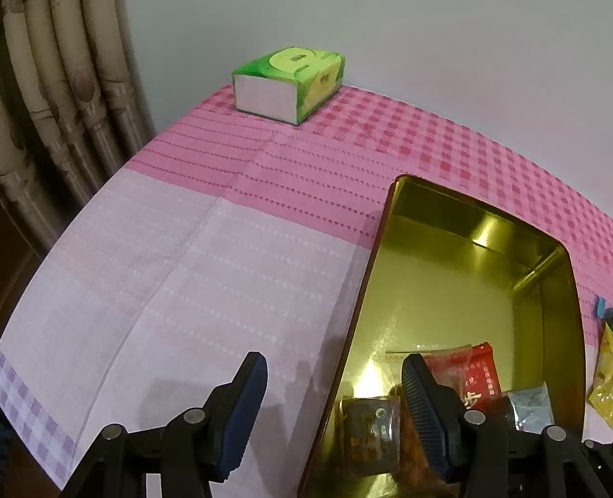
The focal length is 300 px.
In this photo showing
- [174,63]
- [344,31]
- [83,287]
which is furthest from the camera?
[174,63]

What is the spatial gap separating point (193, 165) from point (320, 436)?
0.898ft

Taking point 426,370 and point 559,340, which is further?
point 559,340

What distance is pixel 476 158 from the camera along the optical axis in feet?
1.09

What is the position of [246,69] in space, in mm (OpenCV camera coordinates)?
(-77, -218, 307)

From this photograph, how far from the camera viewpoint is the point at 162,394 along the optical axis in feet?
0.53

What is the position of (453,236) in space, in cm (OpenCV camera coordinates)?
(13.1, -1.3, 24.3)

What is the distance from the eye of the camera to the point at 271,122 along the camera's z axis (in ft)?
1.11

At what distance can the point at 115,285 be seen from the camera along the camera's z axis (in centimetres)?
20.5

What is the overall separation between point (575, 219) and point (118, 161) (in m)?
0.97

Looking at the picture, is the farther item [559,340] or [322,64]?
[322,64]

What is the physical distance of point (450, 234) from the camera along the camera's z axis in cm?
24.3

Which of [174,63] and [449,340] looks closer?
[449,340]

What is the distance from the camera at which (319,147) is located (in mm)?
311

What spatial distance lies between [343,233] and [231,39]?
44.5 cm

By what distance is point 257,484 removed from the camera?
0.13 m

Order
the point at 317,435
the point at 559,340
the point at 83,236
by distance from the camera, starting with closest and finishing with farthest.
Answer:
the point at 317,435 → the point at 559,340 → the point at 83,236

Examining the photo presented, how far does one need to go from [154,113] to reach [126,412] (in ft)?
2.40

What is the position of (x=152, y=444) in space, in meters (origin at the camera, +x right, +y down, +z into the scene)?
(-0.045, 0.053, 0.061)

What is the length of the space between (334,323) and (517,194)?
292mm

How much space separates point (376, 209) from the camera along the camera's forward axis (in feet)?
0.86

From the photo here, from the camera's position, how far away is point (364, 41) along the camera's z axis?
0.35 metres

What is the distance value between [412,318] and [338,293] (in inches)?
2.24
